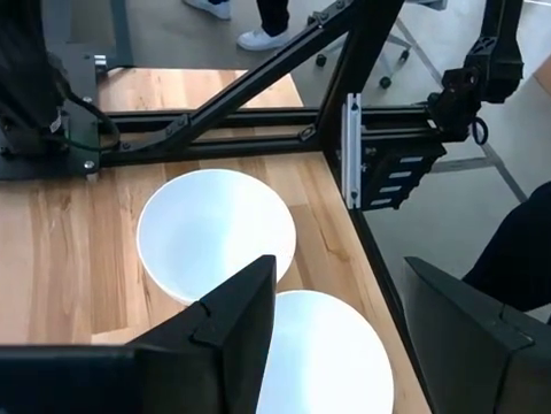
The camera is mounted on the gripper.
If I drew a straight line from the spot at (474, 53) to the spot at (110, 257), how long would it be, in mm?
The distance is about 569 millimeters.
Depth estimate for the spot at (177, 284), please. In mm, please.
Looks like 384 millimeters.
I wonder if the spot at (110, 257) is further away from the camera than the spot at (406, 20). (yes/no)
no
Is the spot at (474, 53) farther from the camera than the spot at (363, 305), or is it the other way around?
The spot at (474, 53) sits farther back.
Which has the lower depth value, the spot at (225, 326) or the spot at (303, 363)?
That would be the spot at (225, 326).
